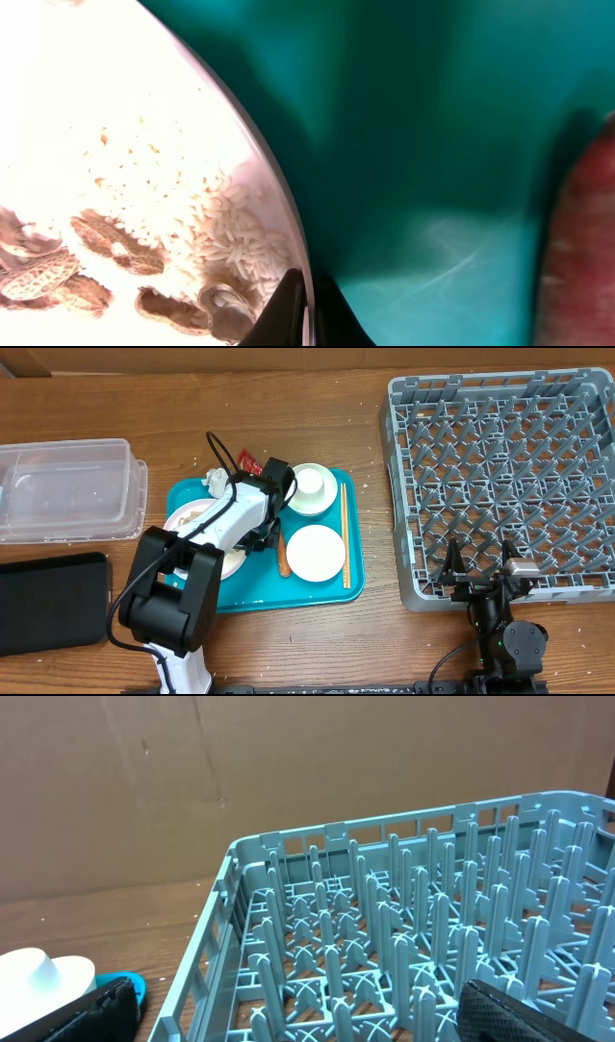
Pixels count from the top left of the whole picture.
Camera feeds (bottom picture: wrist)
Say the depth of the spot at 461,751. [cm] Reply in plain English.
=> The spot at 461,751 appears at a camera distance of 57.2 centimeters.
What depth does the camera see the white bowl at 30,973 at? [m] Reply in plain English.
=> The distance between the lens and the white bowl at 30,973 is 0.292 meters.
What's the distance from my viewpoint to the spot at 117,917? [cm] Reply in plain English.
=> The z-distance from the camera to the spot at 117,917 is 54.7 centimeters.
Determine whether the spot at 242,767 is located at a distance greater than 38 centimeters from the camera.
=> yes
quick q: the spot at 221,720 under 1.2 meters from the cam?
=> yes
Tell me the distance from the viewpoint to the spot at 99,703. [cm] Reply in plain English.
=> The spot at 99,703 lies at roughly 51.6 centimeters from the camera.
